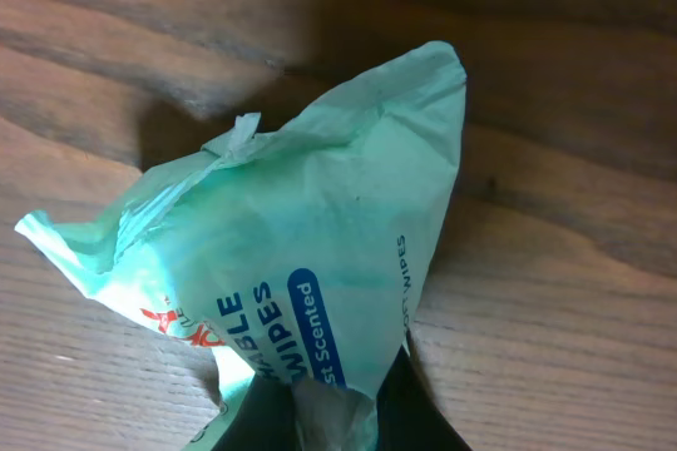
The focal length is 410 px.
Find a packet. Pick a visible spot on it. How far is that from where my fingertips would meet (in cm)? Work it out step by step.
Where the fingertips would meet: at (320, 372), depth ~ 9.5 cm
Packet: at (256, 252), depth ~ 6.8 cm
Ahead = object depth - fingertip depth = 6.8 - 9.5 = -2.7 cm
Right of the fingertips ~ -1.1 cm
Down from the fingertips ~ -3.0 cm
Total distance = sqrt(ahead**2 + right**2 + down**2) = sqrt((-2.7)**2 + (-1.1)**2 + (-3.0)**2) = 4.2 cm
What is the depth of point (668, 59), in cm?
7.4
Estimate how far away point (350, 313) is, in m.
0.07
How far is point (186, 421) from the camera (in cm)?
12.5
